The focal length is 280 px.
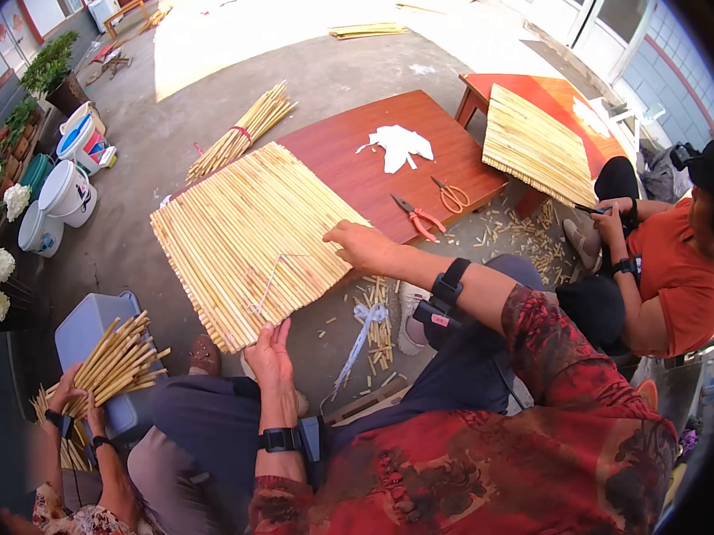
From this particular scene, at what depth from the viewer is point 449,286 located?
0.332 m

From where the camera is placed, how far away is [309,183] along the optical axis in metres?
0.638

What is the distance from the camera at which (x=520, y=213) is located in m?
0.904

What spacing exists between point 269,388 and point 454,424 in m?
0.263

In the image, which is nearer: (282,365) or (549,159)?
(282,365)

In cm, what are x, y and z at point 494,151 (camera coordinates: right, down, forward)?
(39.0, -31.9, 64.7)

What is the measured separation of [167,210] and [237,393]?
457 millimetres

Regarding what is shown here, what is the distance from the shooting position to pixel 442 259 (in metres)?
0.357

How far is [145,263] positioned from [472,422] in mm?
1086

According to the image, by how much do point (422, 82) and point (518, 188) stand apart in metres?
0.687

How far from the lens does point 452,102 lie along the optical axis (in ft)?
3.558

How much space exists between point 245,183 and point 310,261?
0.894 feet

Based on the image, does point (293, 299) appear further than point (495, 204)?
No

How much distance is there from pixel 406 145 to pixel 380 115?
14.7cm

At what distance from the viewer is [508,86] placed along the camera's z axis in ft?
2.532

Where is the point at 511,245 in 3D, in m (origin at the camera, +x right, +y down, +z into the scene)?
(0.548, -0.074, 0.863)

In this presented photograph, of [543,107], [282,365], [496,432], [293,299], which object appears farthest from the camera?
[543,107]

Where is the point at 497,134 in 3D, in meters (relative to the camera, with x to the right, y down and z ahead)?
(0.423, -0.386, 0.665)

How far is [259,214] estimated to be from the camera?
569 mm

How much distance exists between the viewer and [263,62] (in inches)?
42.16

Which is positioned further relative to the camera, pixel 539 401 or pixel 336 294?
pixel 336 294

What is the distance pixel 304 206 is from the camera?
1.979 feet

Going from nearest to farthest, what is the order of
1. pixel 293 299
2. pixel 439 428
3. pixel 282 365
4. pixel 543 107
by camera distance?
pixel 439 428 → pixel 282 365 → pixel 293 299 → pixel 543 107
